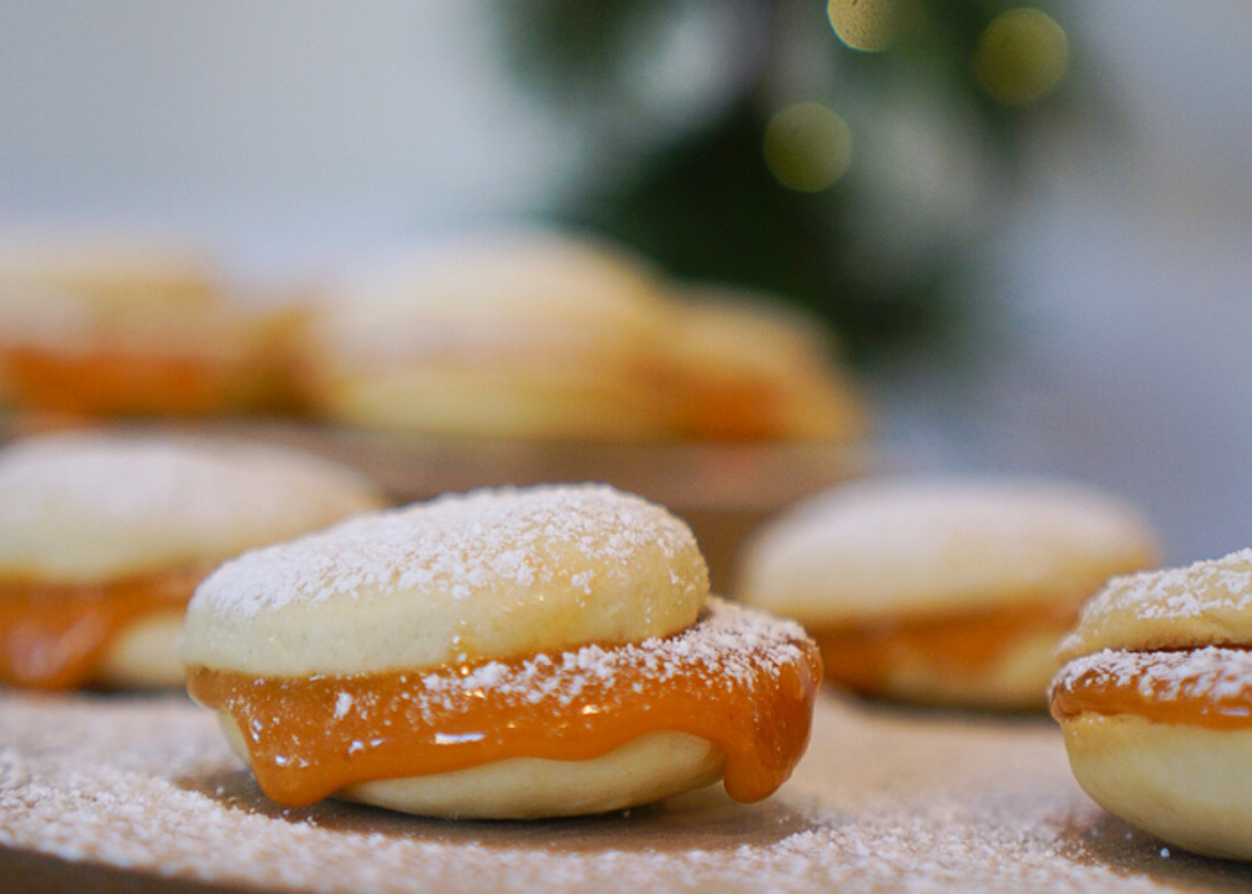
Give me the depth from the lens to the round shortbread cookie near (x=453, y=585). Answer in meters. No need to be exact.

It's about 0.17 meters away.

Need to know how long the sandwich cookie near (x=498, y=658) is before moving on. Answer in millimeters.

Maybe 62 millimeters.

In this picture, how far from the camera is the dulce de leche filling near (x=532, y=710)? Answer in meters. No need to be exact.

About 0.17 meters from the camera.

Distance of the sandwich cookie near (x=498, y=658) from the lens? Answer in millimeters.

The camera is 172 millimeters from the sandwich cookie near (x=498, y=658).

